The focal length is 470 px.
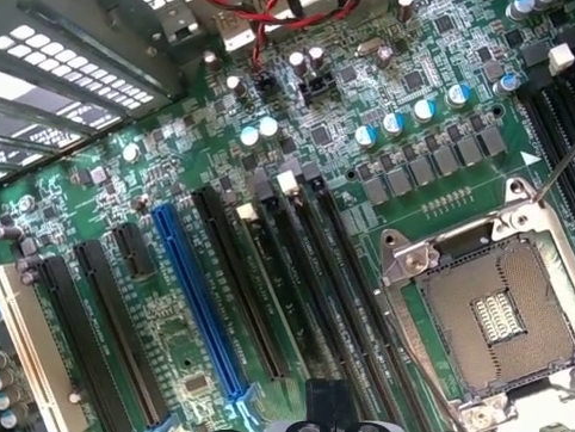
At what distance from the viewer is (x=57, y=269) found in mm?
217

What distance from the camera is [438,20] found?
199 millimetres

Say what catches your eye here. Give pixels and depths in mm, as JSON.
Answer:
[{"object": "open CPU socket", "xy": [501, 312], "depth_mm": 198}]

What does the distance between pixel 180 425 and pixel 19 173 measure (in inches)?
5.58

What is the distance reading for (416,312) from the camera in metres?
0.202

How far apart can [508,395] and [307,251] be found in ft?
0.342

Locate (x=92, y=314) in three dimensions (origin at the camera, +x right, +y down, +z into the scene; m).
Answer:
(-0.093, 0.047, 0.223)

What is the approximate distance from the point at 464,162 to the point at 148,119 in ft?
0.467

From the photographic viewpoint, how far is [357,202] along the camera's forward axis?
8.10 inches

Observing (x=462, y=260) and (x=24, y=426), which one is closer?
(x=462, y=260)

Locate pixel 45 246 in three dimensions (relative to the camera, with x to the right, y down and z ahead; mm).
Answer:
(-117, 15, 226)

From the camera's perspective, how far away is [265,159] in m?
0.211

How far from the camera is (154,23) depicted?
0.185 meters

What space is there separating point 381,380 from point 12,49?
0.181 m

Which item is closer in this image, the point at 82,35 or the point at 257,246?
the point at 82,35

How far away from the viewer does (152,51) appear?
0.191 m

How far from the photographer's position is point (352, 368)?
0.671 ft

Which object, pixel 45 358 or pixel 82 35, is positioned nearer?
pixel 82 35
